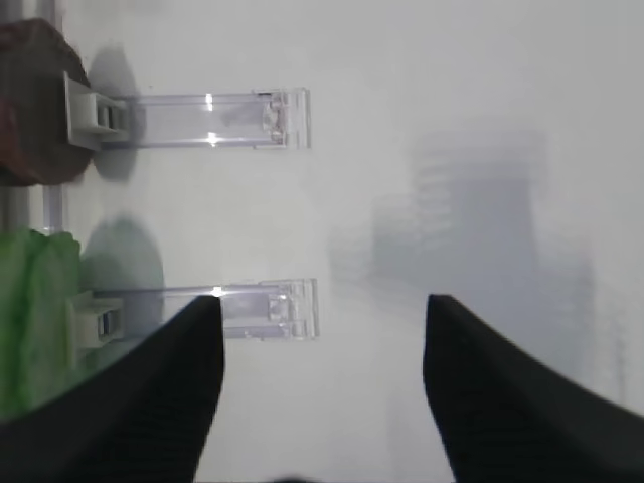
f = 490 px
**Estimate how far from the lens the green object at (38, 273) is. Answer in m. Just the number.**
0.256

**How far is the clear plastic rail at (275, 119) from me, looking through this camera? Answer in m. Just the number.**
0.325

